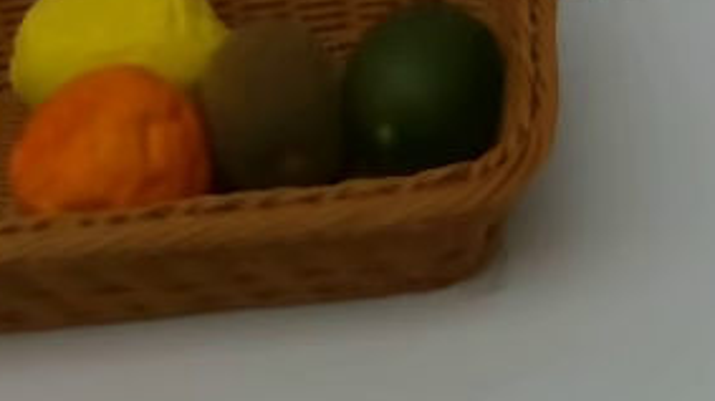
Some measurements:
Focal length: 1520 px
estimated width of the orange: 0.064 metres
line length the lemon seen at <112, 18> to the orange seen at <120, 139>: 0.076 metres
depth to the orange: 0.511 metres
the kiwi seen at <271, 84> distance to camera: 0.524 metres
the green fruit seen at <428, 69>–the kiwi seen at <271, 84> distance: 0.054 metres
